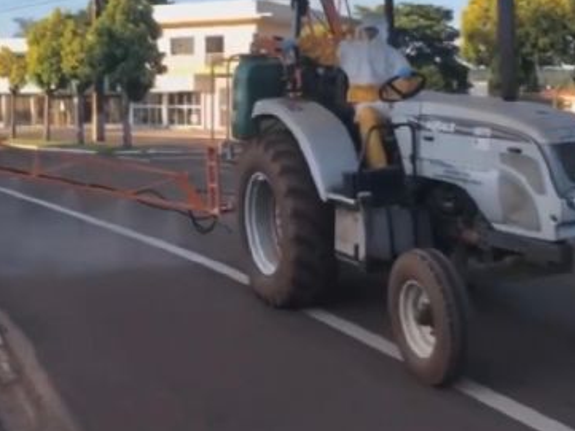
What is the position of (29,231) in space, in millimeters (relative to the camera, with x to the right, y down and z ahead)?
(-3289, 202, 13518)

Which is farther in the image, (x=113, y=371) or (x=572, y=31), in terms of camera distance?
(x=572, y=31)

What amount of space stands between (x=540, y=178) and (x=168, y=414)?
2573 millimetres

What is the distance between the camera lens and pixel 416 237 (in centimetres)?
727

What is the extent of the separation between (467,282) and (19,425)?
3.09 metres

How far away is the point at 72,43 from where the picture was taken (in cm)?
3707

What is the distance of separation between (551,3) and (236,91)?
19.8m

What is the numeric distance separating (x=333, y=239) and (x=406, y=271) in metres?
1.47

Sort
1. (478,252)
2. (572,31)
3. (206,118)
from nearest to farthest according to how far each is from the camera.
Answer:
1. (478,252)
2. (572,31)
3. (206,118)

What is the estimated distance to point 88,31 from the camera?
35.9 meters

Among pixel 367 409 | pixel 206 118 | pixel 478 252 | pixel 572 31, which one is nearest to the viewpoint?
pixel 367 409

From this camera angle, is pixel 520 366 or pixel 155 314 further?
pixel 155 314

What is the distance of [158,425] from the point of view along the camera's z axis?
5752mm

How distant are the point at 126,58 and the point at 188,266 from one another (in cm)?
2571

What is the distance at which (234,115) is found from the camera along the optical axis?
9.12 metres

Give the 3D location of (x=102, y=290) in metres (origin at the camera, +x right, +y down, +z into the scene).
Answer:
(-1.65, 0.67, 9.44)

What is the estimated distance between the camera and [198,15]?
50.8 metres

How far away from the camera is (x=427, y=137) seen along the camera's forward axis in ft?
23.0

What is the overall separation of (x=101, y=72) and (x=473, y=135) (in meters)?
30.1

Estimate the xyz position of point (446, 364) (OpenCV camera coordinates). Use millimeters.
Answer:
(931, 876, 6096)

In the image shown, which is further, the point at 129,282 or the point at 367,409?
the point at 129,282

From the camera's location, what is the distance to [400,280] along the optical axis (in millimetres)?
6584

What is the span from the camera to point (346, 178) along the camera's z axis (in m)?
7.35
